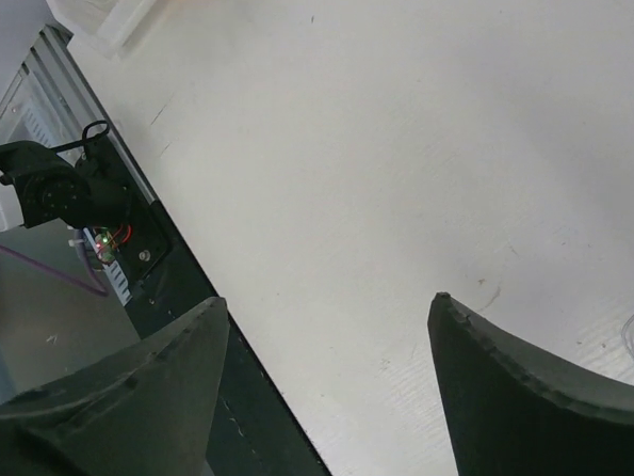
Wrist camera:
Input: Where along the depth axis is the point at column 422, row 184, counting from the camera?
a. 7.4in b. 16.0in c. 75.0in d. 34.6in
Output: b
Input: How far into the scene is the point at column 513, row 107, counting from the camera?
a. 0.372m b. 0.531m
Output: a
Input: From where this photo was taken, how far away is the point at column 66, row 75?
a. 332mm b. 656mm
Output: b
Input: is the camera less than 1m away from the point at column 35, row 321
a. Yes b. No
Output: a
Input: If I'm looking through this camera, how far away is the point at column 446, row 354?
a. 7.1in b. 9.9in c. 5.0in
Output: c
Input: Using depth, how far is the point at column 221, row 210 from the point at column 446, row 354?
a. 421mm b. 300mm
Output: a
